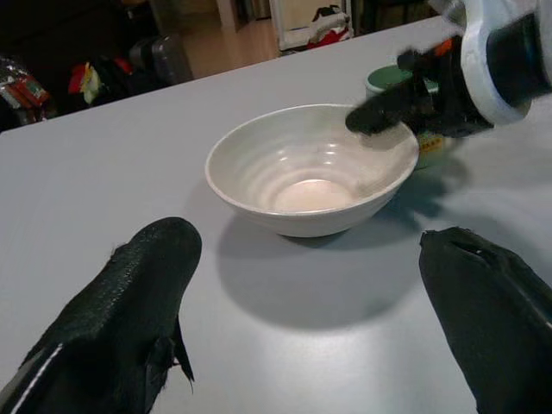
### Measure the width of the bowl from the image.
Roughly 145mm

